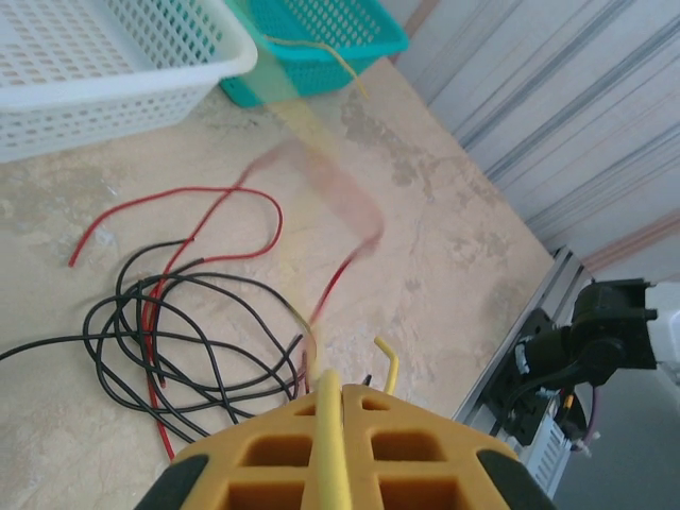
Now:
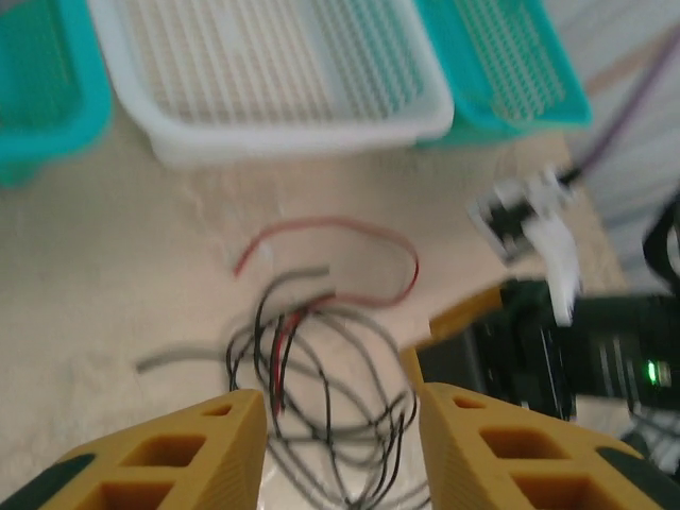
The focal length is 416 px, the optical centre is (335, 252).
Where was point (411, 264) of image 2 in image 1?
[274, 213]
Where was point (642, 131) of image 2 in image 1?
[462, 51]
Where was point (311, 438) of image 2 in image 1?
[205, 401]
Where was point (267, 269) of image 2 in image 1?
[110, 252]
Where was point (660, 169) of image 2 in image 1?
[487, 80]
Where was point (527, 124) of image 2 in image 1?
[339, 51]
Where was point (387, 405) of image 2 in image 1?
[283, 351]
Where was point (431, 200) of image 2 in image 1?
[280, 151]
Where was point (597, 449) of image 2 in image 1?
on the gripper
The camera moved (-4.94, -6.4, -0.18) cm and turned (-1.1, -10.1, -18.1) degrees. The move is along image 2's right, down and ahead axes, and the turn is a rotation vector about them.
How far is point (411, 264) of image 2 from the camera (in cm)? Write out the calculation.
In image 1: (274, 213)
Lens distortion: small
With the camera's turn undone = (274, 213) rotated by (1.1, 10.1, 18.1) degrees = (363, 200)
Disparity in y = 200 − 264 = -64 px
Pixels from centre = 200 − 252 = -52 px
Depth = (focal length × move down − pixels from centre × move ahead) / disparity = (416 × (-6.4) − (-52) × (-0.18)) / (-64) = (-2662.4 − 9.36) / (-64) = -2671.76 / (-64) = 41.7 cm
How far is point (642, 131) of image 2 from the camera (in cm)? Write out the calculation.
In image 1: (462, 51)
Lens distortion: small
With the camera's turn undone = (462, 51) rotated by (1.1, 10.1, 18.1) degrees = (614, 89)
Disparity in y = 89 − 131 = -42 px
Pixels from centre = 89 − 252 = -163 px
Depth = (focal length × move down − pixels from centre × move ahead) / disparity = (416 × (-6.4) − (-163) × (-0.18)) / (-42) = (-2662.4 − 29.34) / (-42) = -2691.74 / (-42) = 64.1 cm
